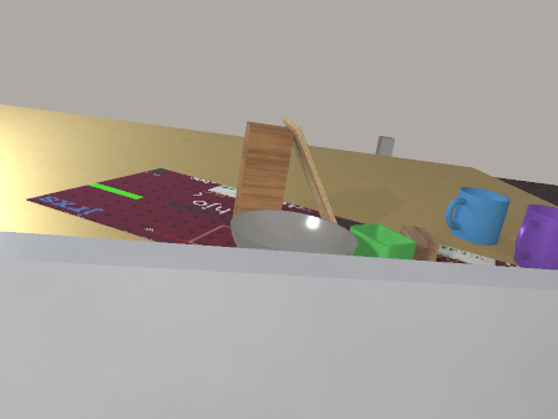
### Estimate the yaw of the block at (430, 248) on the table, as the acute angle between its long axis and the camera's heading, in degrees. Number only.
7

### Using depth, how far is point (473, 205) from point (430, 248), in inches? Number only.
6.6

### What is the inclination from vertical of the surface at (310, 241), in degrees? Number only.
43

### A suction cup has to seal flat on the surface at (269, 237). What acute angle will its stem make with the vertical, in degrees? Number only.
45

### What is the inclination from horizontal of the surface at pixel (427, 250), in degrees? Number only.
90

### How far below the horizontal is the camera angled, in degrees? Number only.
17

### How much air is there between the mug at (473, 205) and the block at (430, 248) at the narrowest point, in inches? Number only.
3.3

